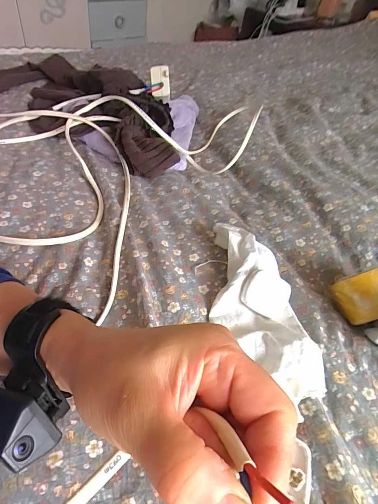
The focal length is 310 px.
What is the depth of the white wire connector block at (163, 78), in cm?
58.4
